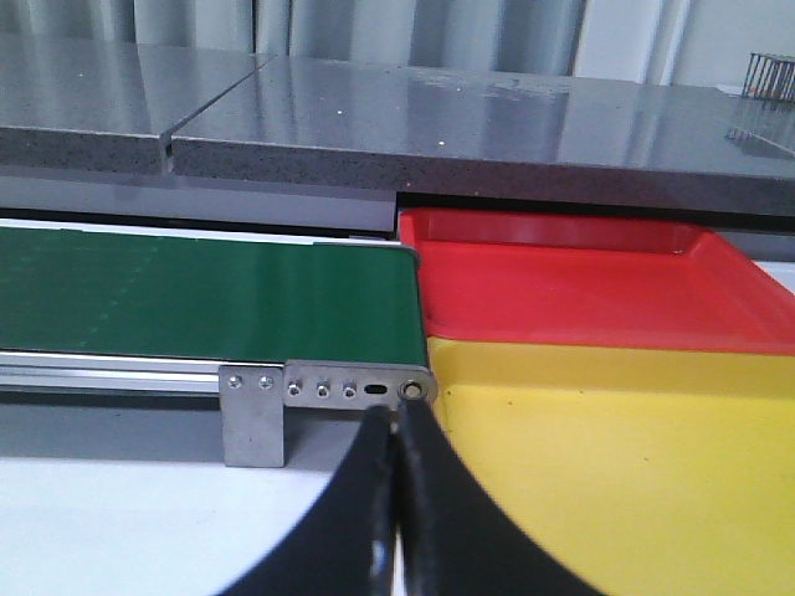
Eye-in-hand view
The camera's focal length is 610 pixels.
Is the yellow tray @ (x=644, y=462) less than 60 cm from the gripper's fingertips?
Options: No | Yes
-> Yes
